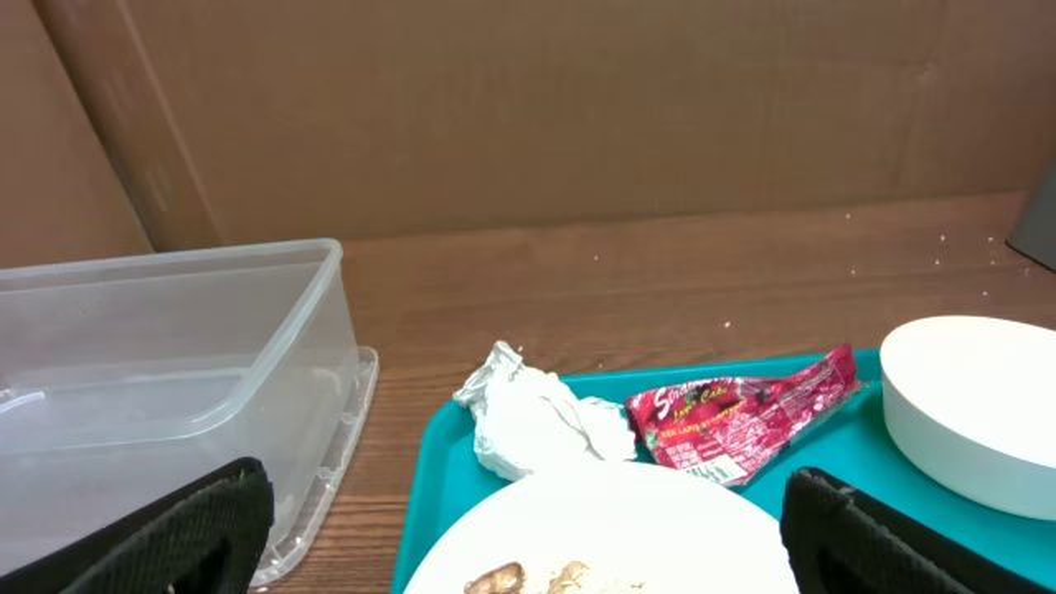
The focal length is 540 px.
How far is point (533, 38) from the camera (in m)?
0.522
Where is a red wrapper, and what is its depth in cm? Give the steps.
Location: (716, 426)
Edge pixels: (649, 448), (842, 403)
Apparent size = sqrt((842 - 649)^2 + (448 - 403)^2) = 198 px
Actual size ≈ 11.1 cm
Distance from the camera = focal length * actual size / apparent size = 540 * 11.1 / 198 = 30.3 cm
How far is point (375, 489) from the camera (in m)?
0.312
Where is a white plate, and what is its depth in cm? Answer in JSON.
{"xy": [632, 518], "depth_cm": 25.6}
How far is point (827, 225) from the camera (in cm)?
54.4
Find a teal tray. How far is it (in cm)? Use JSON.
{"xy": [848, 446], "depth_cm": 29.9}
